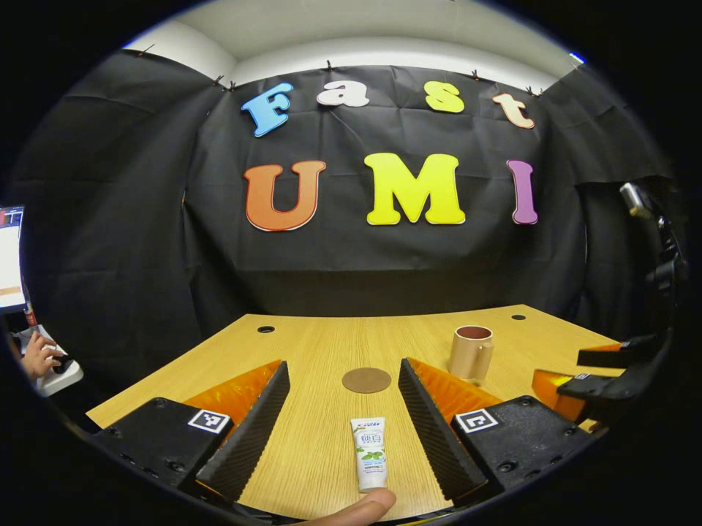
does the cup at (470, 353) sit closer to the lens than the desktop at (322, 351) does
Answer yes or no.
=> yes
does pixel (364, 166) sit closer to the lens than pixel (289, 429) does
Answer yes or no.
=> no
does pixel (266, 335) sit closer to the lens than the round brown coaster at (366, 380) does
Answer yes or no.
=> no
Where along the depth axis is pixel (177, 288), counting from the camera in cm?
=> 63.9 cm
